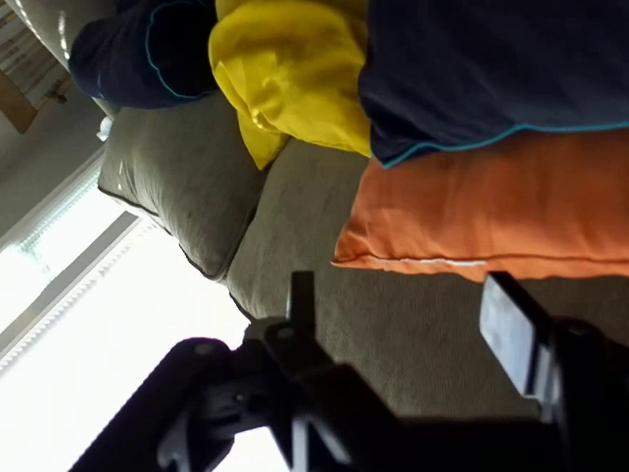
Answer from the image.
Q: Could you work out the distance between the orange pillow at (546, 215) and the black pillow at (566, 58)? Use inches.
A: 3.7 inches
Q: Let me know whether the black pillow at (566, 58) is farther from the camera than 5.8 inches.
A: yep
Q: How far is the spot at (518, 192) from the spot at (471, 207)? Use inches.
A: Around 1.3 inches, point to point.
